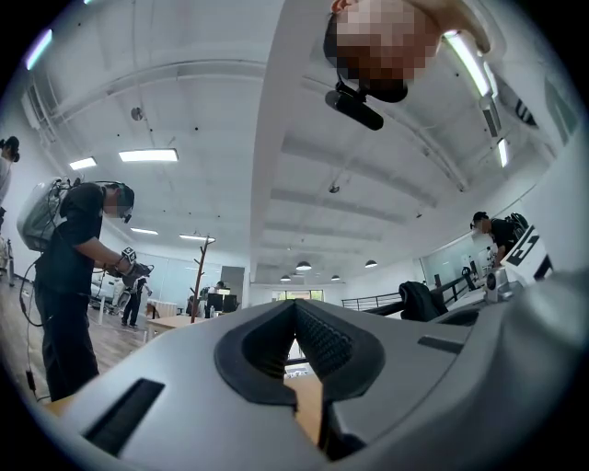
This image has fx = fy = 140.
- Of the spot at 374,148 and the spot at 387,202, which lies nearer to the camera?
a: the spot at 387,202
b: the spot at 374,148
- b
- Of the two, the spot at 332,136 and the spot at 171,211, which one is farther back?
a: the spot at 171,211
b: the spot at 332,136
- a
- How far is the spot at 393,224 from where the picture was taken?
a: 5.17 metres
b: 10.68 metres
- a
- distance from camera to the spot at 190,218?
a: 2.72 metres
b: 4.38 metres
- b
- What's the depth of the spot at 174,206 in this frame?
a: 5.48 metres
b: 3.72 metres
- b
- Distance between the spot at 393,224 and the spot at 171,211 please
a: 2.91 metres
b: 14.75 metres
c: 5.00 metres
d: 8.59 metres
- d
